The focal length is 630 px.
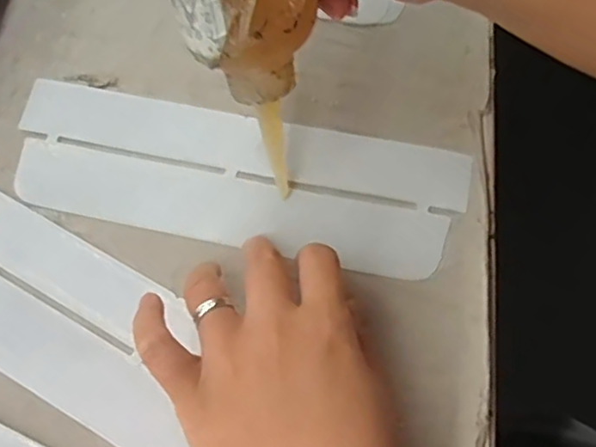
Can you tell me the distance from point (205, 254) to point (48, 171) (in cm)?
9.2

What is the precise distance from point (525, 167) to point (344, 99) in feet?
2.948

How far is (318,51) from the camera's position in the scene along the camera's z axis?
1.119 ft

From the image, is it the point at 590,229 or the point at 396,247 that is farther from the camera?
the point at 590,229

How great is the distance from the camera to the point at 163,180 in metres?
0.315

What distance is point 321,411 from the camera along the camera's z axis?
0.209 meters

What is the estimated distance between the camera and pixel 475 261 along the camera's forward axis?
0.298 m

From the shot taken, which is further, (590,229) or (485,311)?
(590,229)

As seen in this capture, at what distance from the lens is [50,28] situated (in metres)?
0.347

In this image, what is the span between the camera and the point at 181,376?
225mm

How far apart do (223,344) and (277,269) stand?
0.123ft

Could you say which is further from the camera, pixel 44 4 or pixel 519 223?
pixel 519 223

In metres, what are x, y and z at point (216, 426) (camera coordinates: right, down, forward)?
(-0.028, 0.069, 0.215)

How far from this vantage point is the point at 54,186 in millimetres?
314

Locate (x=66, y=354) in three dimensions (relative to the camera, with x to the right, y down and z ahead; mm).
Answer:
(-105, 60, 286)

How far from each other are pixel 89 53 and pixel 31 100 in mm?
40

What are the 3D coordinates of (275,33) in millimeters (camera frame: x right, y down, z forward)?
(-9, -73, 244)

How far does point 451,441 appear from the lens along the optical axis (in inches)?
10.74

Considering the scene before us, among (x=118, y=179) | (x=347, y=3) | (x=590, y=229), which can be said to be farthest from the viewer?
(x=590, y=229)

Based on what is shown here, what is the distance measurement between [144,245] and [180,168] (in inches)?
1.69

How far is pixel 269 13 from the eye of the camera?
0.239 metres

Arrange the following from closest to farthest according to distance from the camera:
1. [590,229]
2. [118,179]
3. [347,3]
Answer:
[347,3]
[118,179]
[590,229]

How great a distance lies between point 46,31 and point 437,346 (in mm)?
265
